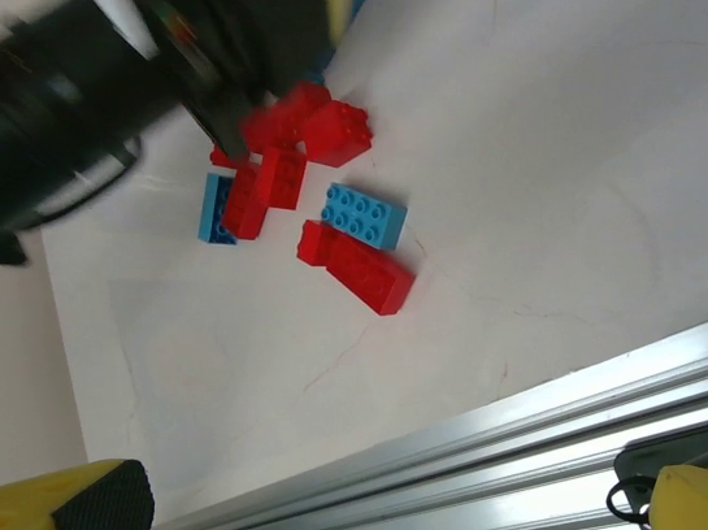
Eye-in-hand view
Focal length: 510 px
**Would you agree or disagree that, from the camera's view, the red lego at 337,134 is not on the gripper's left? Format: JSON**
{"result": "disagree"}

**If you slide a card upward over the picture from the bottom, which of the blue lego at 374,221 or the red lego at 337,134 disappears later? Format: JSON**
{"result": "the red lego"}

